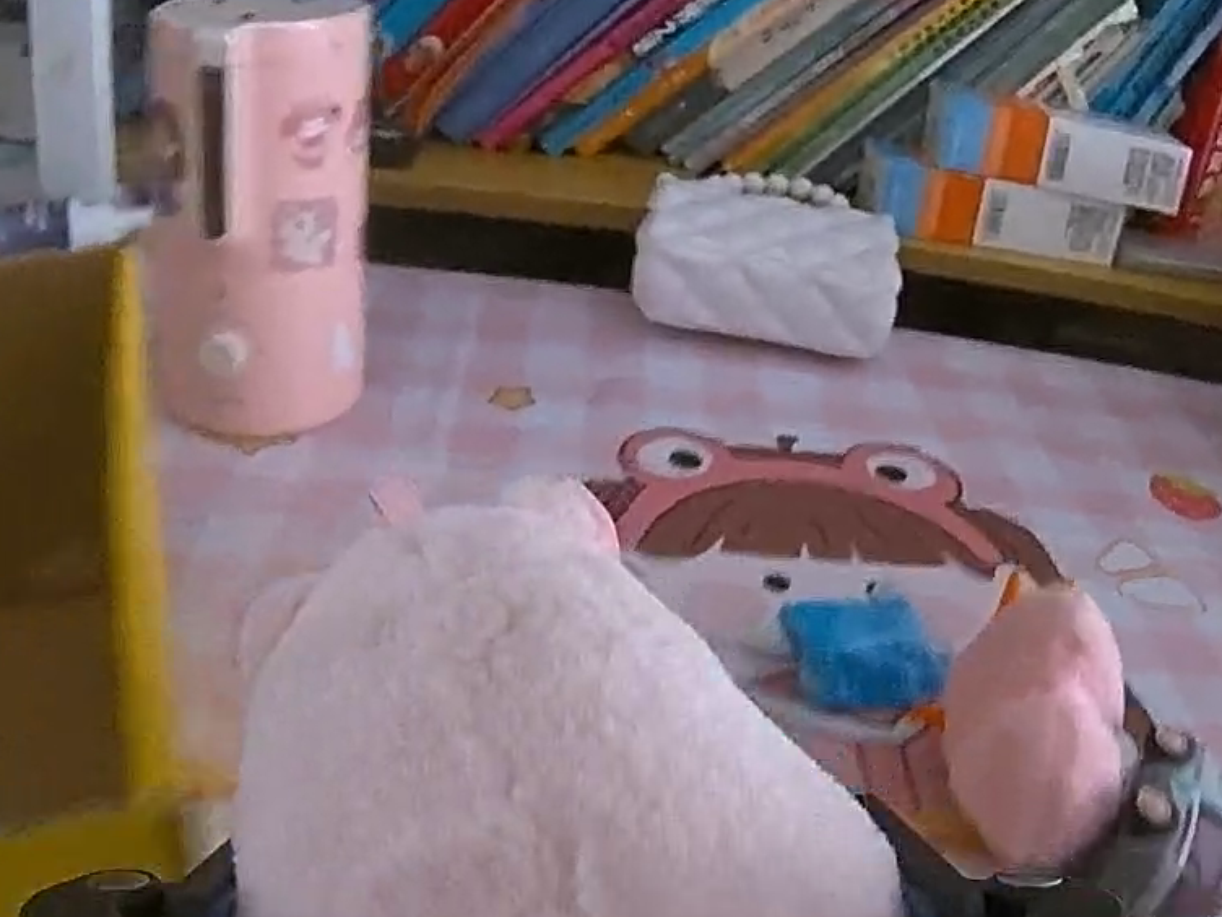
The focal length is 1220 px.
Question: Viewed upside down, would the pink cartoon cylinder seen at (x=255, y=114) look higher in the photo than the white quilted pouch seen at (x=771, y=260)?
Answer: No.

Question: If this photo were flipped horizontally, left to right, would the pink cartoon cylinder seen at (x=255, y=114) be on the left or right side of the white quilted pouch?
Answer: Right.

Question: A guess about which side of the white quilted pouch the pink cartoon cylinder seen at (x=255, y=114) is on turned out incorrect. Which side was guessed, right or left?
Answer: Right.

